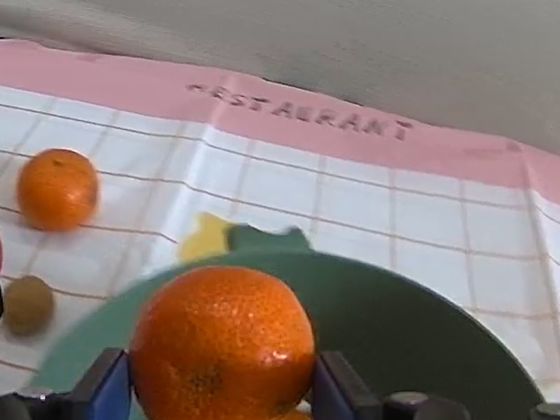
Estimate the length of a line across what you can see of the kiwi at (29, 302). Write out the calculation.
True size ≈ 3.0 cm
Opposite edges: (28, 338), (30, 276)
Apparent size = √((30 − 28)² + (338 − 276)²) = 62 px
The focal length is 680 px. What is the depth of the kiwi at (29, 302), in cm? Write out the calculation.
Depth = focal length × true size / apparent size = 680 × 3.0 / 62 = 32.9 cm
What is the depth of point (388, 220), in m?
0.410
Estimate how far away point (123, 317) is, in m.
0.242
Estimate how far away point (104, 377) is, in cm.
12.3
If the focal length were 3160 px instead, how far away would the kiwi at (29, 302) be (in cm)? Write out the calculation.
Depth = focal length × true size / apparent size = 3160 × 3.0 / 62 = 152.9 cm
